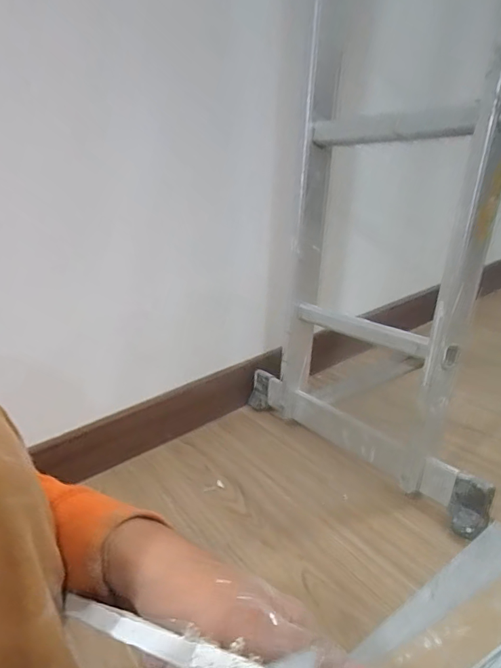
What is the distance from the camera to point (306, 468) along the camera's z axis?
0.804 m

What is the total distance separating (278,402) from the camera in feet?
3.114

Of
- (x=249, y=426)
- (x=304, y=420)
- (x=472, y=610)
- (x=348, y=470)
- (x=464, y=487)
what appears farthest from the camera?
(x=249, y=426)

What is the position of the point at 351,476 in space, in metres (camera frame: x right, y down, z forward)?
(0.187, 0.264, 0.744)

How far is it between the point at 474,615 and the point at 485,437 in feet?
1.412

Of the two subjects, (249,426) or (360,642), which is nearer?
(360,642)

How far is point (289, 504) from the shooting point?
0.717 meters

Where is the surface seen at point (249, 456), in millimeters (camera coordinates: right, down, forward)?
(0, 262, 888)

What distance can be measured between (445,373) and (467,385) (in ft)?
1.458

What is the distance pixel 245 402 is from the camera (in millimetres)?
1093

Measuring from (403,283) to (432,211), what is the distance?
0.300 m

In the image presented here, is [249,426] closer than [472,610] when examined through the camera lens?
No

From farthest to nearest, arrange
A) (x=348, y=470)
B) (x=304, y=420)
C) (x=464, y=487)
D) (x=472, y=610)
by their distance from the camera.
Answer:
(x=304, y=420) > (x=348, y=470) > (x=464, y=487) > (x=472, y=610)

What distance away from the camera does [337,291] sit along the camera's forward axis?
1.421 metres

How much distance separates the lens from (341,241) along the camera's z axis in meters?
1.253

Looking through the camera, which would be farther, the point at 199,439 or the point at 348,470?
the point at 199,439

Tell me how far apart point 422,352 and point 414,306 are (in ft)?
2.908

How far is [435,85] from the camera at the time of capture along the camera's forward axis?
2.951ft

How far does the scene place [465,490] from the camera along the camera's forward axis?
54.8 cm

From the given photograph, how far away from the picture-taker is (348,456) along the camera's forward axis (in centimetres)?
79.8

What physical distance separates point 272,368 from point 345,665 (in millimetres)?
713

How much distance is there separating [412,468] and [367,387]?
207 millimetres

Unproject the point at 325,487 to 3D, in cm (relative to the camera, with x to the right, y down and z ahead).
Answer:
(13.4, 27.8, 72.5)
